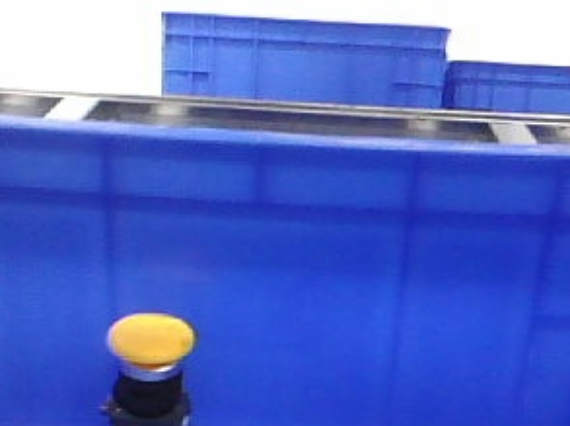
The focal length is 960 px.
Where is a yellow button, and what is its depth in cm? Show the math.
Pixel: (144, 339)
Endpoints: (107, 340), (193, 340)
Apparent size = 193 - 107 = 86 px
True size: about 3.8 cm
Depth = focal length * true size / apparent size = 960 * 3.8 / 86 = 42.4 cm
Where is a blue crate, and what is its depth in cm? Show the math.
Pixel: (218, 57)
Endpoints: (164, 53), (443, 69)
Apparent size = sqrt((443 - 164)^2 + (69 - 53)^2) = 279 px
True size: about 43.2 cm
Depth = focal length * true size / apparent size = 960 * 43.2 / 279 = 148.6 cm
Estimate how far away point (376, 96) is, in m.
1.50
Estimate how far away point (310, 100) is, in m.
1.49
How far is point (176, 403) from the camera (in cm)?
44.5
